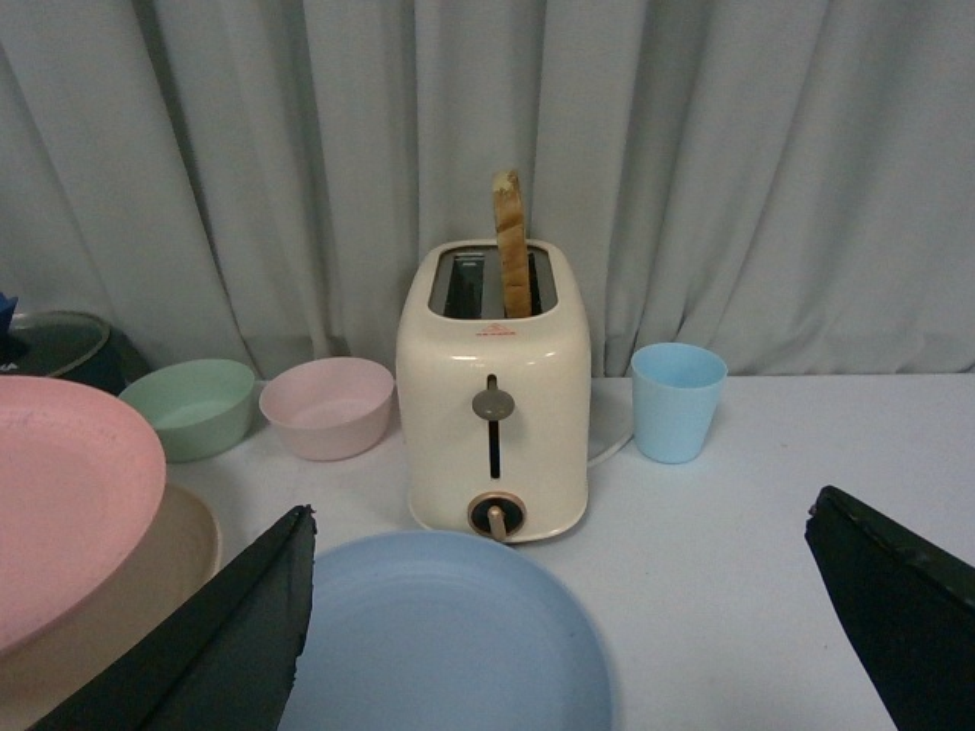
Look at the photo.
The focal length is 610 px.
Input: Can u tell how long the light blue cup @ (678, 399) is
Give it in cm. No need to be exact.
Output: 10 cm
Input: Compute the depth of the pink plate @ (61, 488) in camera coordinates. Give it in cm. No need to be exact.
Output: 36 cm
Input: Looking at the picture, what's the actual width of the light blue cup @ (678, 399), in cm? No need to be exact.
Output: 7 cm
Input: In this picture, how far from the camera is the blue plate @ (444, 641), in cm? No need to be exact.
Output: 36 cm
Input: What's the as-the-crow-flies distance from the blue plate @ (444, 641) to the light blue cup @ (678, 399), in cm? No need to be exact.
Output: 25 cm
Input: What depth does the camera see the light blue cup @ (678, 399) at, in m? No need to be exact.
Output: 0.47 m
